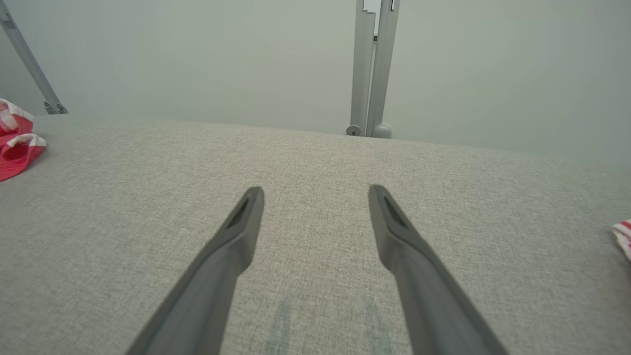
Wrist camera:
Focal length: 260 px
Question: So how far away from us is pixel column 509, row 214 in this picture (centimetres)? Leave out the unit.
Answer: 20.9

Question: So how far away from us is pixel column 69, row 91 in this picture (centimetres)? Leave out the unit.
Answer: 77.5

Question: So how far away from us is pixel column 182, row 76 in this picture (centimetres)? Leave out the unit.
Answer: 65.0

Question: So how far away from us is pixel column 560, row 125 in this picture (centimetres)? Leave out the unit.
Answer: 51.9

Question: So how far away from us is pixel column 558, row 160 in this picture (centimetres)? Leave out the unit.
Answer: 28.4

